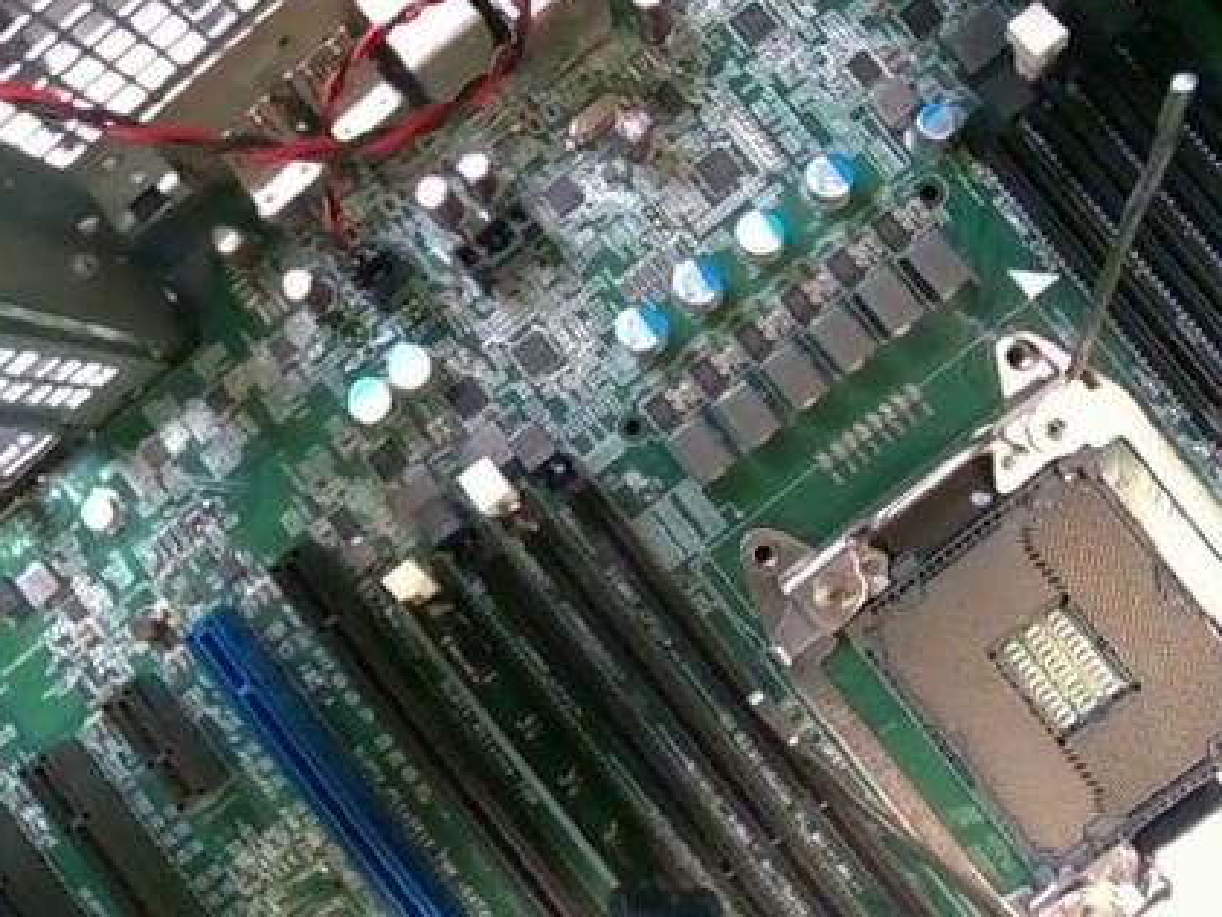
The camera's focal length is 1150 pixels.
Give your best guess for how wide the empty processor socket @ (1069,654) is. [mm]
Something like 49 mm.
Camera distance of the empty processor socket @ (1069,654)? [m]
0.201 m.
